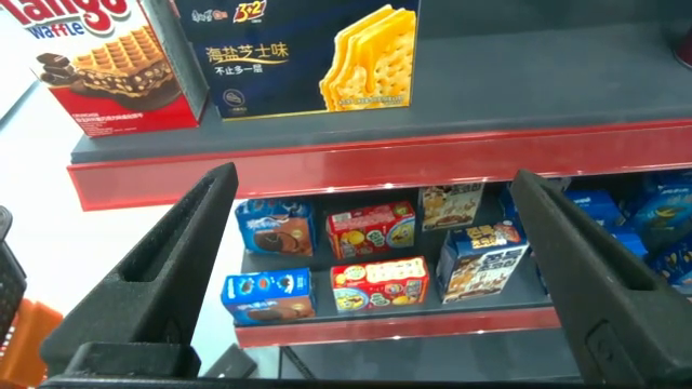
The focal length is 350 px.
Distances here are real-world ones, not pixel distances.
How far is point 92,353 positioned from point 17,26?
0.863 feet

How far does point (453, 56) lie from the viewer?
0.34m

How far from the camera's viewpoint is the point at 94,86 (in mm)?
255

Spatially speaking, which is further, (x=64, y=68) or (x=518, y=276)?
(x=518, y=276)

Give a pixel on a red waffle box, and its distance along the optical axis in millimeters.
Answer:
(108,65), 243 millimeters

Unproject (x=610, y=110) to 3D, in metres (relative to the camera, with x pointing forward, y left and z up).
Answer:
(0.279, -0.206, 0.067)

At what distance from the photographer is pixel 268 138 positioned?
0.884 feet

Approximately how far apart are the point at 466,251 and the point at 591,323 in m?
0.40

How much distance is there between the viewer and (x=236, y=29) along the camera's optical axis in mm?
229

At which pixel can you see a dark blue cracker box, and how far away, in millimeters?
[303, 54], 244 millimeters

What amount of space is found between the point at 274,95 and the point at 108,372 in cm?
23.2

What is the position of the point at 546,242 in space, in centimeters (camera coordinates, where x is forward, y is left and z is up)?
(10.3, -5.8, -1.3)

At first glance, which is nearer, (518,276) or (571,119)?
(571,119)

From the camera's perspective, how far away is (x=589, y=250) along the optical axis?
8.7cm

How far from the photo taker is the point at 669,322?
7.0cm

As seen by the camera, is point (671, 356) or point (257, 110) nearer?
point (671, 356)

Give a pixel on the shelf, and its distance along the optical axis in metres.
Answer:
(434,157), 0.271 metres

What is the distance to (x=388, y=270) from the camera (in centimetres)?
53.0

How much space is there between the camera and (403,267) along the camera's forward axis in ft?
1.74

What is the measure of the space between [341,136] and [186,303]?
0.641 feet
